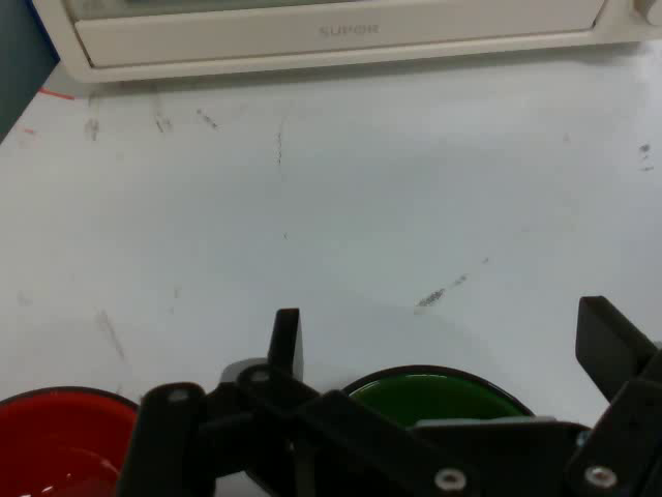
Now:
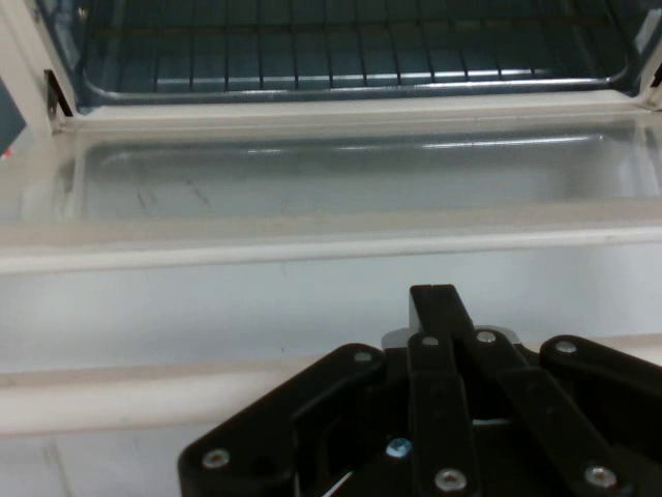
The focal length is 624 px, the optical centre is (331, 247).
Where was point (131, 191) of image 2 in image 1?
[151, 118]
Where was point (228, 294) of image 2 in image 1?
[238, 198]
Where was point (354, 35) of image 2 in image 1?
out of view
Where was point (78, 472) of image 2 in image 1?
[127, 335]
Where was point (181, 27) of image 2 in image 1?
out of view
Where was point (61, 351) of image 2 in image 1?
[104, 247]
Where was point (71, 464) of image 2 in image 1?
[121, 330]
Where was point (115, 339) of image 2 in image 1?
[148, 236]
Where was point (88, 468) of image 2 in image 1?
[135, 332]
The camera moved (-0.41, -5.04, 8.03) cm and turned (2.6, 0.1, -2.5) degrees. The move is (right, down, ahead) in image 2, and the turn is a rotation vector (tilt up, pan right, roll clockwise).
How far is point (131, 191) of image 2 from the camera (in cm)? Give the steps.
In image 1: (151, 118)
Lens distortion: small
Corrected for the turn = (151, 118) rotated by (-2.6, -0.1, 2.5) degrees = (157, 140)
Disparity in y = 140 - 191 = -51 px
Pixels from centre = 140 - 247 = -107 px
Depth = (focal length × move down - pixels from centre × move ahead) / disparity = (624 × (-5.04) - (-107) × 8.03) / (-51) = (-3144.96 - (-859.21)) / (-51) = -2285.75 / (-51) = 44.8 cm
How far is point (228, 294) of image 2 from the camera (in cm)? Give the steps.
In image 1: (238, 198)
Lens distortion: small
Corrected for the turn = (238, 198) rotated by (-2.6, -0.1, 2.5) degrees = (239, 222)
Disparity in y = 222 - 294 = -72 px
Pixels from centre = 222 - 247 = -25 px
Depth = (focal length × move down - pixels from centre × move ahead) / disparity = (624 × (-5.04) - (-25) × 8.03) / (-72) = (-3144.96 - (-200.75)) / (-72) = -2944.21 / (-72) = 40.9 cm
